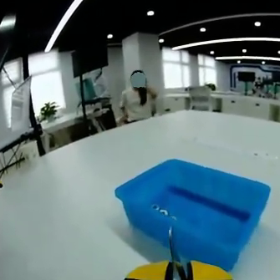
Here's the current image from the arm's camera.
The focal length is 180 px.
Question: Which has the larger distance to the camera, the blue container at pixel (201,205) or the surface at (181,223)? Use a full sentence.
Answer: Between the blue container at pixel (201,205) and the surface at (181,223), the object deeper in the scene is the blue container at pixel (201,205).

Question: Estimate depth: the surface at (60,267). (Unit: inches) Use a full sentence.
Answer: In this image, the depth of the surface at (60,267) is roughly 6.5 in.

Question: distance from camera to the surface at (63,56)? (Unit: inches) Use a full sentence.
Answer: The distance between the lens and the surface at (63,56) is 162.1 in.

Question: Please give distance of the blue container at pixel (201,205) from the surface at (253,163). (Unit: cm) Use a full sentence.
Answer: As the crow flies, the blue container at pixel (201,205) to the surface at (253,163) is 20.3 cm.

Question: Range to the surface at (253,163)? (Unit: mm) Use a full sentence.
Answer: From the viewpoint of this photo, the surface at (253,163) is 339 mm away.

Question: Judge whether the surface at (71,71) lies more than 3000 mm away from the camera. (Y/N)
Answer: Y.

